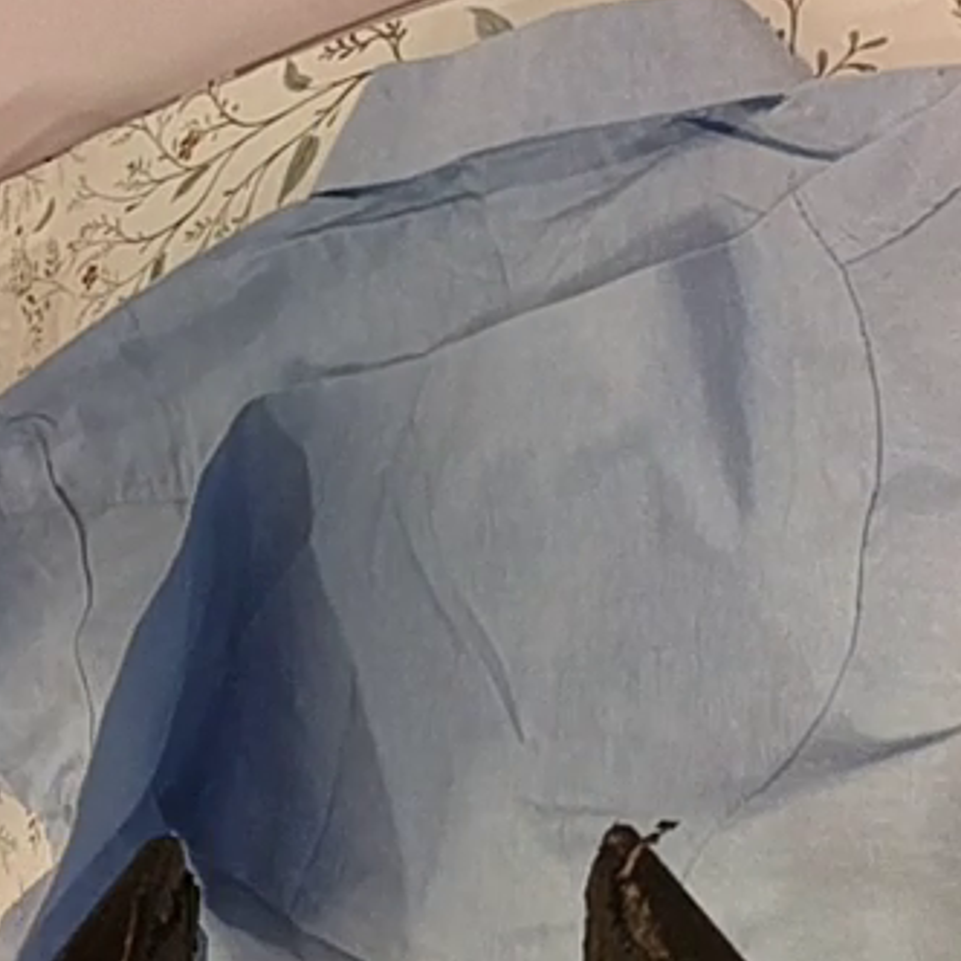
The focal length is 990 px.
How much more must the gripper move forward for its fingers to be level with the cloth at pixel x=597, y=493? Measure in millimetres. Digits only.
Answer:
139
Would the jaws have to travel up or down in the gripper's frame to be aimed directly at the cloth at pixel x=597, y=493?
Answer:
down
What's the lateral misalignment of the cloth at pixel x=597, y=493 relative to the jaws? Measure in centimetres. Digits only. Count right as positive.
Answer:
+5.4
